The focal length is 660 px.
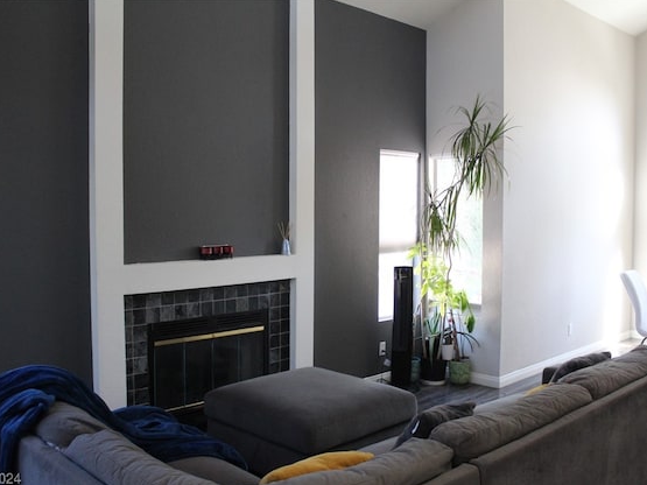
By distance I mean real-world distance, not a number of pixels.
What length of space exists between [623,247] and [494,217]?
266cm

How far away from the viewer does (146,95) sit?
4082 millimetres

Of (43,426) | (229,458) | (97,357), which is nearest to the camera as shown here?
(43,426)

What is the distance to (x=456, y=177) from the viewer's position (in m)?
5.84

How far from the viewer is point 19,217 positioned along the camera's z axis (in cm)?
359

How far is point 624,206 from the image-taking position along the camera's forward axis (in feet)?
24.0

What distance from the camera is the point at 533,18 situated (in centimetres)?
576

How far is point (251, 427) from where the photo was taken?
11.1ft

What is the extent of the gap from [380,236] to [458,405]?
3.45m

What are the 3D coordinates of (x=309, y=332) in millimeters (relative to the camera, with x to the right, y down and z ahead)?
(-106, 685, 4972)

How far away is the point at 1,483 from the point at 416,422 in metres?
1.48

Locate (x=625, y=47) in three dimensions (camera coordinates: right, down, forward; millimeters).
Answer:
(3345, -2163, 7249)

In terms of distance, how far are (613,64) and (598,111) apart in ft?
2.15

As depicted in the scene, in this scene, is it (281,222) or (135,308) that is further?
(281,222)

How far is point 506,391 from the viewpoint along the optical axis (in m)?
5.42

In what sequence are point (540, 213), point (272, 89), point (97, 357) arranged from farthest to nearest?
point (540, 213)
point (272, 89)
point (97, 357)

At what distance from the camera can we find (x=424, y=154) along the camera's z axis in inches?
240

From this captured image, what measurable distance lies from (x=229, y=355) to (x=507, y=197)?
265cm

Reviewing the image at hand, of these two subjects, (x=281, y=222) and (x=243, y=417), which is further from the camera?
(x=281, y=222)

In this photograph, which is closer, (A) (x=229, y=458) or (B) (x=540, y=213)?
(A) (x=229, y=458)

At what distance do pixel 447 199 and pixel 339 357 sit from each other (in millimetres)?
1687

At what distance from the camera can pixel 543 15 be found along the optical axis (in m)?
5.90

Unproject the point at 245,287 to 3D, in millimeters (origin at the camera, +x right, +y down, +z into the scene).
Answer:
(-553, 318, 4652)
